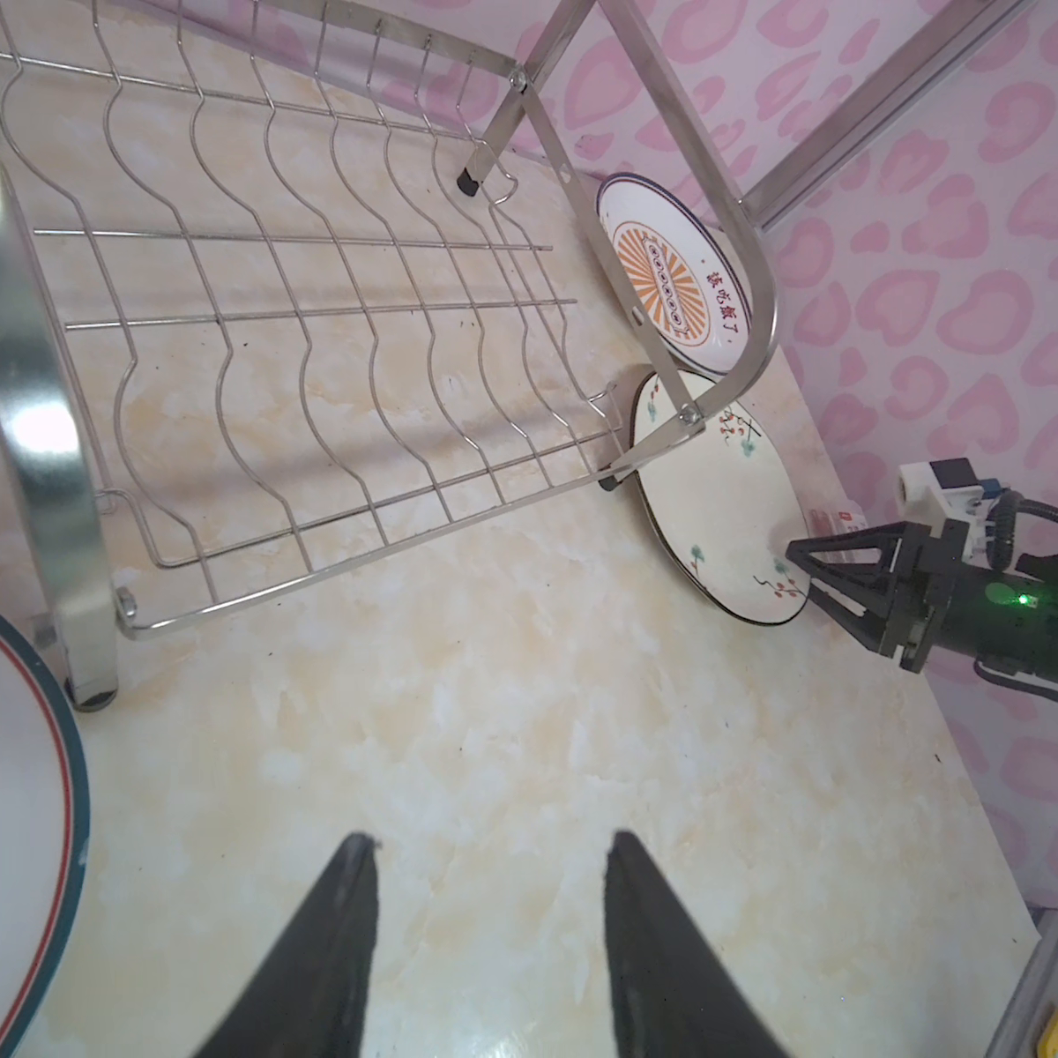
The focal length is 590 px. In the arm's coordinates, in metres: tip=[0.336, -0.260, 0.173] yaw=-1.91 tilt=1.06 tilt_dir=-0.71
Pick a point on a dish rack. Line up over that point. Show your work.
Dish rack: at (312, 339)
Where the gripper would land: (236, 869)
Gap right in the picture ≈ -0.004 m
Gap up in the picture ≈ 0.232 m
Picture right, in the arm's axes = (cos(yaw), sin(yaw)) = (cos(-1.91), sin(-1.91)) = (-0.333, -0.943)
Picture up, in the arm's axes = (-sin(yaw), cos(yaw)) = (0.943, -0.333)
Move = gap right × picture right + gap up × picture up = -0.004 × (-0.333, -0.943) + 0.232 × (0.943, -0.333) = (0.220, -0.073) m
New position = tip + move = (0.336, -0.260) + (0.220, -0.073) = (0.556, -0.333) m
Distance to move = √(0.220² + (-0.073)²) = 0.232 m
Lined up before the move (within 0.02 m)? 0.232 ≥ 0.02, so no
